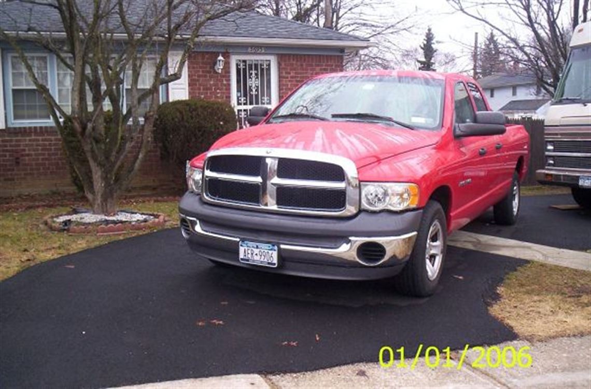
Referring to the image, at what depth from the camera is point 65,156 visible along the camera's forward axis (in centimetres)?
1052

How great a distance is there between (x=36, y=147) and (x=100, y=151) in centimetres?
440

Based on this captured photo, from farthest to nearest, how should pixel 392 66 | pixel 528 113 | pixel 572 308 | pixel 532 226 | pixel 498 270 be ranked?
pixel 528 113, pixel 392 66, pixel 532 226, pixel 498 270, pixel 572 308

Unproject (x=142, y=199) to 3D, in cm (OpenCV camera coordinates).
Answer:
(-273, 10, 1062)

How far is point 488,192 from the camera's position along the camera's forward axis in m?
6.76

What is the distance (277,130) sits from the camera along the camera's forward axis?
507 centimetres

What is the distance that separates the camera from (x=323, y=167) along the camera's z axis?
4.38 m

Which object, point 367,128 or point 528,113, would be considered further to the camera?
point 528,113

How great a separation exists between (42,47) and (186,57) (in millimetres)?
4354

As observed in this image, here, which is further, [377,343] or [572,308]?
[572,308]

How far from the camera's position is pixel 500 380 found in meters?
3.63

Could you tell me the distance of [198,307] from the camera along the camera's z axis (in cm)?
470

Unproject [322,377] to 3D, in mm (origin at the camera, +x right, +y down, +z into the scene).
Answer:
(163, 1096, 3576)

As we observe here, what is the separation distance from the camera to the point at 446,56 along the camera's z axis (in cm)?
4144

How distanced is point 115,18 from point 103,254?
7.55m

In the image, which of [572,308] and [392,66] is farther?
[392,66]

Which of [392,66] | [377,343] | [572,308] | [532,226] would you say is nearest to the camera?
[377,343]

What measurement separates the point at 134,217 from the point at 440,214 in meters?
4.60

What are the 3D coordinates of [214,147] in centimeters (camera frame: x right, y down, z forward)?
(-68, -39, 501)

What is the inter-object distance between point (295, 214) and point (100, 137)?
14.5ft

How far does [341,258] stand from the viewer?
168 inches

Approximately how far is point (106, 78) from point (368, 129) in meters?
4.29

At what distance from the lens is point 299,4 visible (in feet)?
87.8
